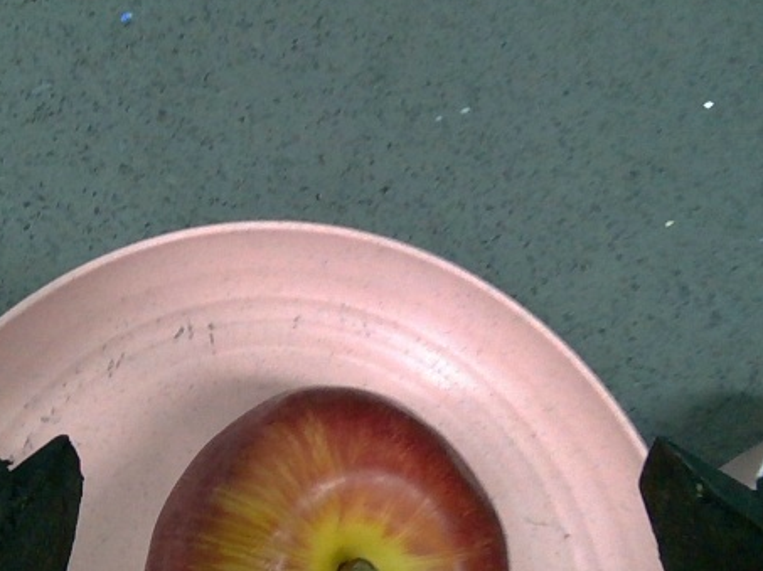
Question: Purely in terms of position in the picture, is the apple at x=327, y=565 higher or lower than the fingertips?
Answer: lower

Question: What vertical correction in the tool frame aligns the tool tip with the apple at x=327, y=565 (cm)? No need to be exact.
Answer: 3 cm down

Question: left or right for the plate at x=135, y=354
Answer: left

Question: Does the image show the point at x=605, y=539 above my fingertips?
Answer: no

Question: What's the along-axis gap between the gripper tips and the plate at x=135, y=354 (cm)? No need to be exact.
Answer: 9 cm

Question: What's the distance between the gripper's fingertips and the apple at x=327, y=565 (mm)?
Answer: 32 mm

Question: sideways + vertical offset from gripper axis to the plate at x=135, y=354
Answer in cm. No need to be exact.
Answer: 6 cm left, 4 cm down

